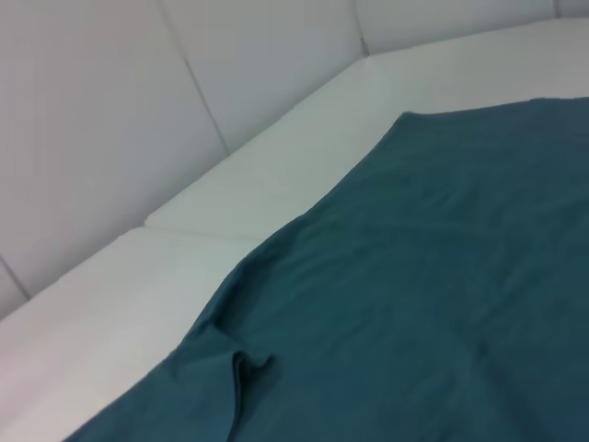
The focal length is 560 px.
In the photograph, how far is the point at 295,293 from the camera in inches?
19.36

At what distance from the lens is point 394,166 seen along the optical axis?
629 mm

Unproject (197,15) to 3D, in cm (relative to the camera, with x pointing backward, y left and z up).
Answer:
(-89.6, 16.3, 33.2)

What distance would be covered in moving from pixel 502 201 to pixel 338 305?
0.17 meters

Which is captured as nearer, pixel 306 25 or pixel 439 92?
pixel 439 92

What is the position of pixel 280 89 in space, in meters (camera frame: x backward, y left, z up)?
(-1.023, 0.036, 0.245)

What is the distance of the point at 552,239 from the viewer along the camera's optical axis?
1.374ft

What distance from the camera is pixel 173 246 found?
0.70 metres

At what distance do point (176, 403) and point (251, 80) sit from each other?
26.83 inches

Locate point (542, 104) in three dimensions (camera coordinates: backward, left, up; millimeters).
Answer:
(-620, -267, 131)

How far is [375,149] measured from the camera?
0.69 m

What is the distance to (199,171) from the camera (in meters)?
0.94

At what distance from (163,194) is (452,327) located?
618mm

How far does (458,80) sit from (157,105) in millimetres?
453

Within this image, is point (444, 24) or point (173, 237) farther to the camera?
point (444, 24)

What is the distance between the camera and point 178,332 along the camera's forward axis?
517 millimetres

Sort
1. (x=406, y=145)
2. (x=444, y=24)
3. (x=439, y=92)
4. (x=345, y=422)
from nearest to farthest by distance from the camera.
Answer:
(x=345, y=422), (x=406, y=145), (x=439, y=92), (x=444, y=24)

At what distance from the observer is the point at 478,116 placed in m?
0.66

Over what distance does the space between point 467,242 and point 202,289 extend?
0.875 feet

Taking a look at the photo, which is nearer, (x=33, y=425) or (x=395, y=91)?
(x=33, y=425)

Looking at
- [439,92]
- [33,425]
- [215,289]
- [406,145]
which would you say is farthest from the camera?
[439,92]

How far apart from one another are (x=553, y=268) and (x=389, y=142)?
1.087 ft

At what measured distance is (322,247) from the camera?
54.1 centimetres
